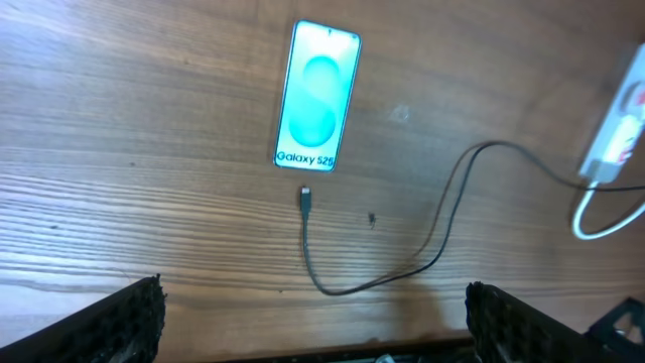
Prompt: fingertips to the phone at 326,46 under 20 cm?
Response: Nope.

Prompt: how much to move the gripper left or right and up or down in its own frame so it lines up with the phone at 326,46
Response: Right: 0.3 cm, up: 5.1 cm.

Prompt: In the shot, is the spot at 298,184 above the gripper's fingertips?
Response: Yep.

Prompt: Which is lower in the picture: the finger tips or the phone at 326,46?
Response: The finger tips.

